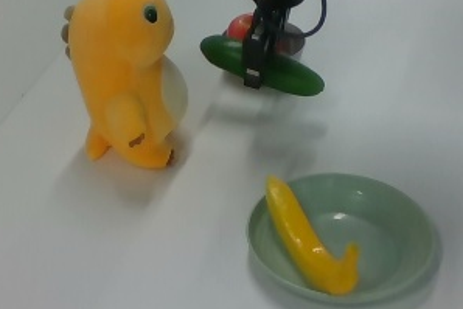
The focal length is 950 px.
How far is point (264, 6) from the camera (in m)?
1.11
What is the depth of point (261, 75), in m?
1.18
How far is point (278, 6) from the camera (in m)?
1.10
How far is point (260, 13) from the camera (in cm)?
111.3
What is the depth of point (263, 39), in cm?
110.0
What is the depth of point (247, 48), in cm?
112.0
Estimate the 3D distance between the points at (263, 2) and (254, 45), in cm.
5.2
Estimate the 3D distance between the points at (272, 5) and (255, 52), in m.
0.06
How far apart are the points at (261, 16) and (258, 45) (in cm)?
3.8
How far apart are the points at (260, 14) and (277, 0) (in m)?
0.03
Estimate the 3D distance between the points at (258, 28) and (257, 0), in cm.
3.3
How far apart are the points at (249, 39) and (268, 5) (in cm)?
4.5
